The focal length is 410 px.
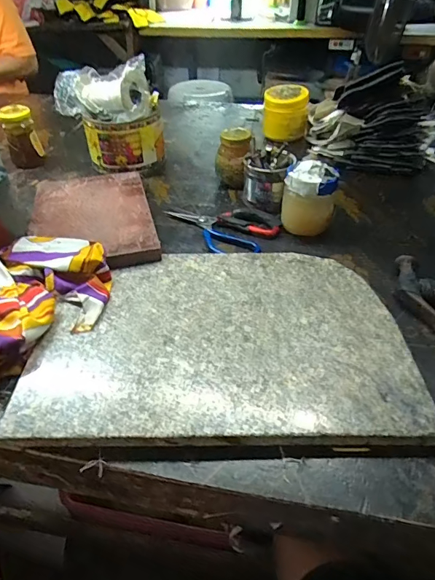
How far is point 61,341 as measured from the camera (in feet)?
1.465

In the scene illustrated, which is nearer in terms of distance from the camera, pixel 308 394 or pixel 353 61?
pixel 308 394

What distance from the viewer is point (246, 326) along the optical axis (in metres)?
0.462

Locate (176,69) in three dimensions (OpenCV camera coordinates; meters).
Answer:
(-0.240, -1.287, 2.358)

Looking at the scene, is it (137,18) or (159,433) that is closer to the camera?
(159,433)

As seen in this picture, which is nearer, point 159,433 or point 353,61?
point 159,433

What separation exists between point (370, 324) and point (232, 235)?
9.87 inches

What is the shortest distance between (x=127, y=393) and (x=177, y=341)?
80 mm

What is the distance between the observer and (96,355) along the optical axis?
16.97 inches

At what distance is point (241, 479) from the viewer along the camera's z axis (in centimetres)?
35.6

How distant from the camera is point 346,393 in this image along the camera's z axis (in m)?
0.397

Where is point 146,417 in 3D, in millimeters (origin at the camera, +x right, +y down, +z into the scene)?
(-66, 118, 377)

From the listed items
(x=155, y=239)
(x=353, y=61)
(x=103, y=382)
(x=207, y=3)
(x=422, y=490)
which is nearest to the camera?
(x=422, y=490)

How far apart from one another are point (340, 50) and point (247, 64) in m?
0.548

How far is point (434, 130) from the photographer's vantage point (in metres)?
0.833

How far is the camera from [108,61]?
2148mm

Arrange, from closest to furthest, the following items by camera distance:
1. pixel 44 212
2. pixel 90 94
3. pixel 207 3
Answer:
pixel 44 212 → pixel 90 94 → pixel 207 3

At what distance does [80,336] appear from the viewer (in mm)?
451

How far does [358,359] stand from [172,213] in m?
0.388

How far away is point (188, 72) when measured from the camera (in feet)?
7.295

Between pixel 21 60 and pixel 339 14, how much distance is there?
49.08 inches

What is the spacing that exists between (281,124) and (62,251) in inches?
22.34

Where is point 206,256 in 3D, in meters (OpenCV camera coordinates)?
(-0.015, -0.046, 0.558)
